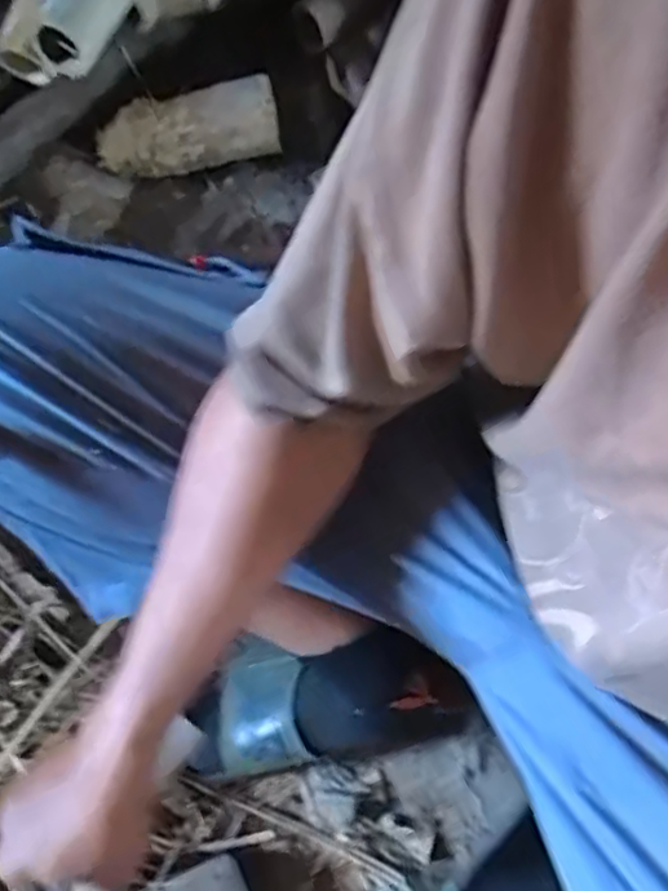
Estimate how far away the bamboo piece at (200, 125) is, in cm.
87.4
